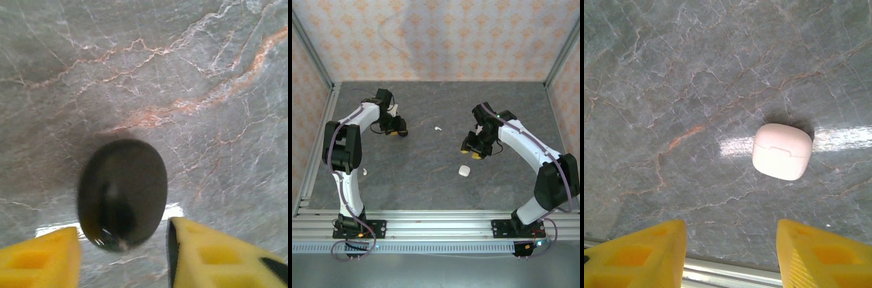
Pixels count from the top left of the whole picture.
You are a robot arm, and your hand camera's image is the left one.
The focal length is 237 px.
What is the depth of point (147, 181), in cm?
10.5
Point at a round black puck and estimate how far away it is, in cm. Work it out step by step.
Location: (122, 185)
Edges: (119, 252), (124, 139)
Size in pixels = √((124 - 119)² + (252 - 139)²) = 113 px
Physical size ≈ 5.0 cm
Depth = focal length × physical size / size in pixels = 237 × 5.0 / 113 = 10.5 cm
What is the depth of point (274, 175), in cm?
16.1
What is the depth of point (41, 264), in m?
0.069
